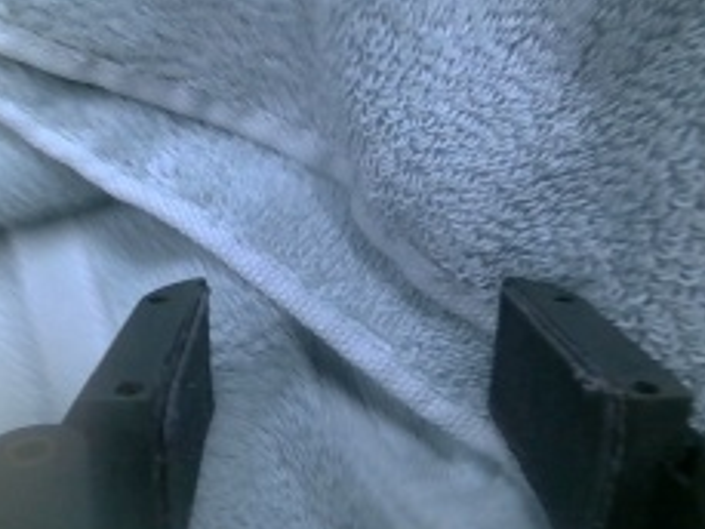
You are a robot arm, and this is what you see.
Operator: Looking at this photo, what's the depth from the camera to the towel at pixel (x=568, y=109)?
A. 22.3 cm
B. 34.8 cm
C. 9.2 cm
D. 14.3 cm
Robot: C
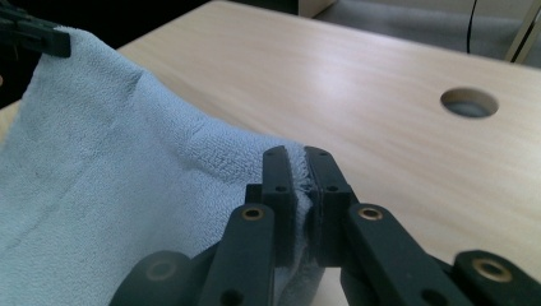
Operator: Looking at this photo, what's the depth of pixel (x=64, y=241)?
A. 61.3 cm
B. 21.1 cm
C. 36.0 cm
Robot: B
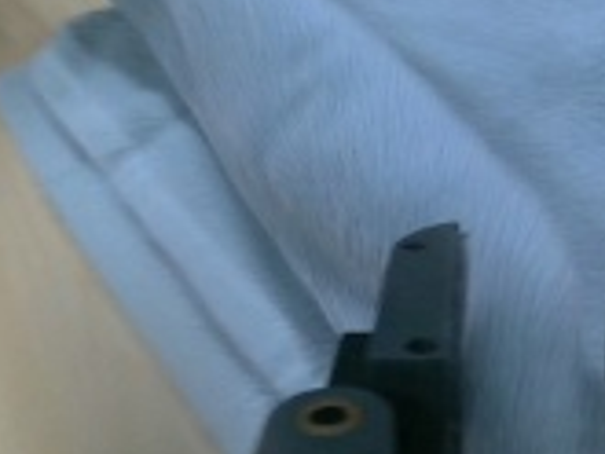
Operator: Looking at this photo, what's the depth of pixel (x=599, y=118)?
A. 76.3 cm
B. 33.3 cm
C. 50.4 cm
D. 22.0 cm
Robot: D
